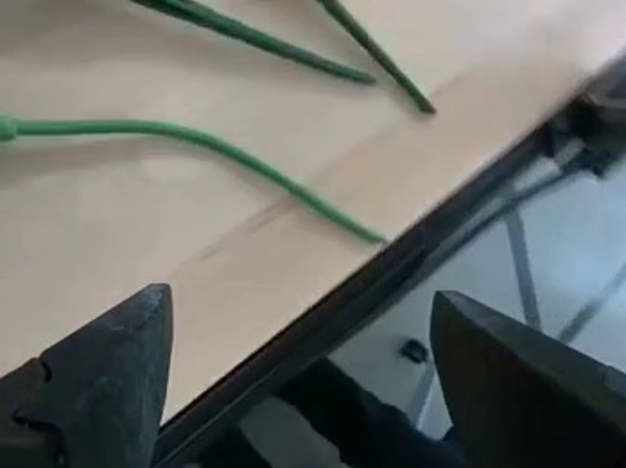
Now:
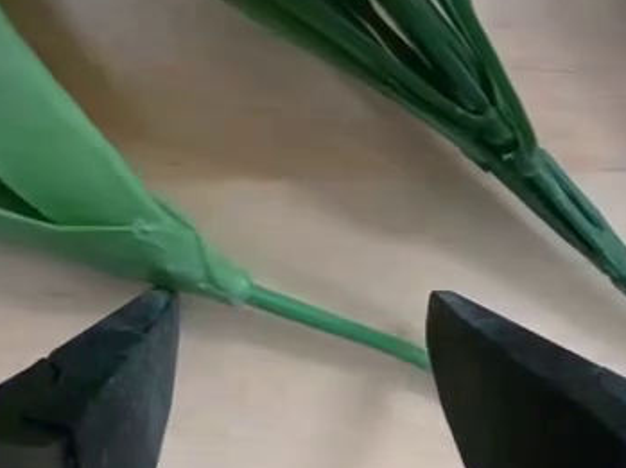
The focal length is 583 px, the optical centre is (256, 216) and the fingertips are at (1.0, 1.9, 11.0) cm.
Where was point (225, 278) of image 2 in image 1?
out of view
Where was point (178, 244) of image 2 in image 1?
out of view
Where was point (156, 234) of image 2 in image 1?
out of view
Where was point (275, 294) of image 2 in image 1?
[32, 122]
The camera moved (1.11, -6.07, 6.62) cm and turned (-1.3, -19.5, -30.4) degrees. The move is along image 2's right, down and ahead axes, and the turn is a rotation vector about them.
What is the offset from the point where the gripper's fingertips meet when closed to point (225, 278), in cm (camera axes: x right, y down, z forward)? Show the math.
Match in image 1: out of view, so can't triangulate
Estimated depth ~ 10.3 cm
Right of the camera = (x - centre x) * depth / focal length = (225 - 256) * 10.3 / 583 = -0.5 cm
Down from the camera = (y - centre y) * depth / focal length = (278 - 216) * 10.3 / 583 = 1.1 cm
Offset = (right, down, depth) - fingertips = (-0.5, 1.1, 10.3) - (1.0, 1.9, 11.0) = (-1.5, -0.8, -0.7) cm
Would the fingertips close on that exact spot? yes
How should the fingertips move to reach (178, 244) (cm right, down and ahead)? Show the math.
Match in image 1: out of view, so can't triangulate
Estimated depth ~ 9.5 cm
Right of the camera = (x - centre x) * depth / focal length = (178 - 256) * 9.5 / 583 = -1.3 cm
Down from the camera = (y - centre y) * depth / focal length = (244 - 216) * 9.5 / 583 = 0.5 cm
Offset = (right, down, depth) - fingertips = (-1.3, 0.5, 9.5) - (1.0, 1.9, 11.0) = (-2.3, -1.4, -1.5) cm
Would the fingertips close on that exact spot? no
